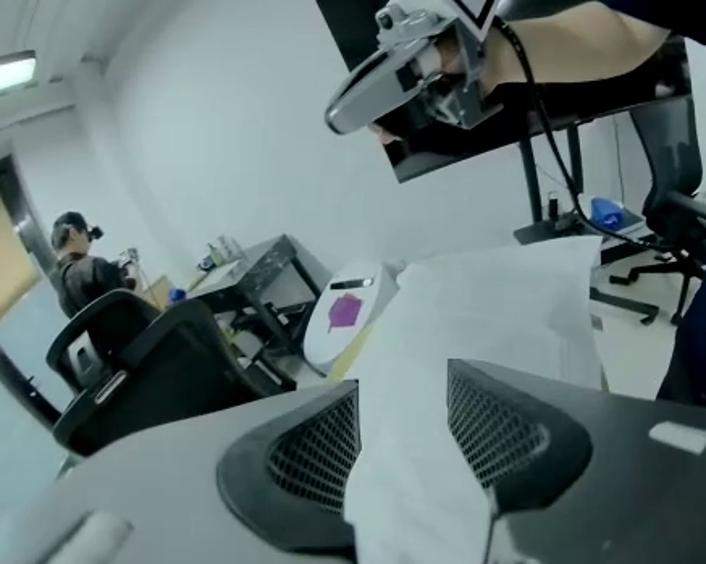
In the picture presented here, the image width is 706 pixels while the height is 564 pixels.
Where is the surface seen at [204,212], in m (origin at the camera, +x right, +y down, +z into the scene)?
(-1.067, -0.456, 1.613)

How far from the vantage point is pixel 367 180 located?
1.18 meters

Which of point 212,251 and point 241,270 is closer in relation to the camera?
point 241,270

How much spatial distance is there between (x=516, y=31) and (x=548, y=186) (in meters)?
1.13

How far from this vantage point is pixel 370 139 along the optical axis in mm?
1043

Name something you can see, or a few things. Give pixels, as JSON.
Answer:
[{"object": "cloth", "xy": [495, 311]}]

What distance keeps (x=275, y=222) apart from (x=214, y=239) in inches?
23.26

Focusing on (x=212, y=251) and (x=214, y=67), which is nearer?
(x=214, y=67)

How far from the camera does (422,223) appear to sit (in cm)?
124.5

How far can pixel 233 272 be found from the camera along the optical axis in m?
1.39

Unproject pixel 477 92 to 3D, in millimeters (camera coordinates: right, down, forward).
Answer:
(110, -176, 166)

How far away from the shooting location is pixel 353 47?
0.50m

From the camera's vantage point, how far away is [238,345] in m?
1.00

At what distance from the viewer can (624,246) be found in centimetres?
90.4

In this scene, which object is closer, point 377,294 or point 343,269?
point 377,294

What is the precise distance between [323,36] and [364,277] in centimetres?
121.4

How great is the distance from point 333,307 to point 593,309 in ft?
4.46

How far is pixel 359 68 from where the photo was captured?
0.18 metres
